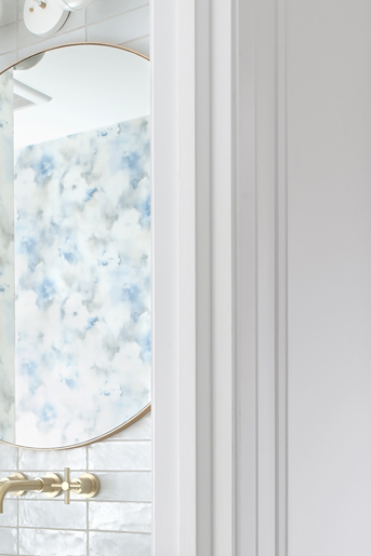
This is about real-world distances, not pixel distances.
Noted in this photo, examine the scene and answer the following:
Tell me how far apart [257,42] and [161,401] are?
0.47m

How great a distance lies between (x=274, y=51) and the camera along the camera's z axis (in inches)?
48.0

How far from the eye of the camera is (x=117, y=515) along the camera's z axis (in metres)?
1.97

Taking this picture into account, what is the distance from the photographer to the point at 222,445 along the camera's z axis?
41.6 inches

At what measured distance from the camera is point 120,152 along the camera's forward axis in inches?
83.1

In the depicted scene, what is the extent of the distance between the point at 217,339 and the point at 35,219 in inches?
47.8

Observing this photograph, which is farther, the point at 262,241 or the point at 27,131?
the point at 27,131

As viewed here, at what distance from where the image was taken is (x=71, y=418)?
2.06 metres

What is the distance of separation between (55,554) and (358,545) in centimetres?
89

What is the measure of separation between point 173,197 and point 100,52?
1.14 meters

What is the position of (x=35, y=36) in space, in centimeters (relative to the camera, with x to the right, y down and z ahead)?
(-38, -60, 229)

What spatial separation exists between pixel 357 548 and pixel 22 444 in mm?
986

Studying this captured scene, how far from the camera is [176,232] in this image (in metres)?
1.12

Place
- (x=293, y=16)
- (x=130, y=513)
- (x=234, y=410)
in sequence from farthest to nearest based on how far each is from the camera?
1. (x=130, y=513)
2. (x=293, y=16)
3. (x=234, y=410)

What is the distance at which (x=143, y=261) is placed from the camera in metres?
2.03

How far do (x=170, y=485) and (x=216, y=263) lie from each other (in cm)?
28

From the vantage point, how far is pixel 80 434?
2045mm

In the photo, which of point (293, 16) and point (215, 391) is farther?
point (293, 16)

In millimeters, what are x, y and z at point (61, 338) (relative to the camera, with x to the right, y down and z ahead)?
(-303, 148, 2116)

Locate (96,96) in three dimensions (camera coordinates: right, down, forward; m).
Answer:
(-0.22, -0.43, 2.16)

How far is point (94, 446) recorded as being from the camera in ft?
6.67

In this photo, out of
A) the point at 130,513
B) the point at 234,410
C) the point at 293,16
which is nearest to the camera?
the point at 234,410
